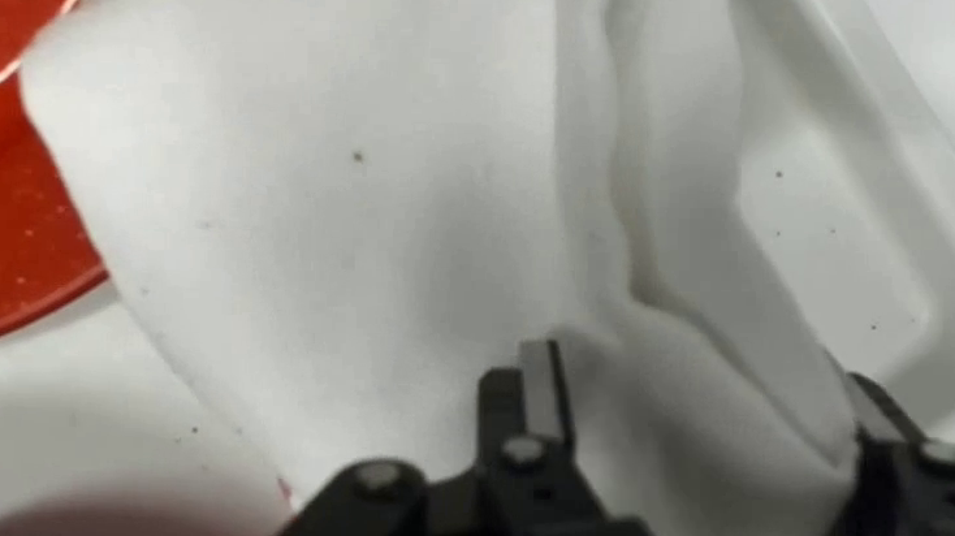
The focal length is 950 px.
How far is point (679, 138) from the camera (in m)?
0.156
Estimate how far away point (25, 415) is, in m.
0.240
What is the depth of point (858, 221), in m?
0.247
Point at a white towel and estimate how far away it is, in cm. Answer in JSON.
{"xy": [396, 143], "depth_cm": 16.2}
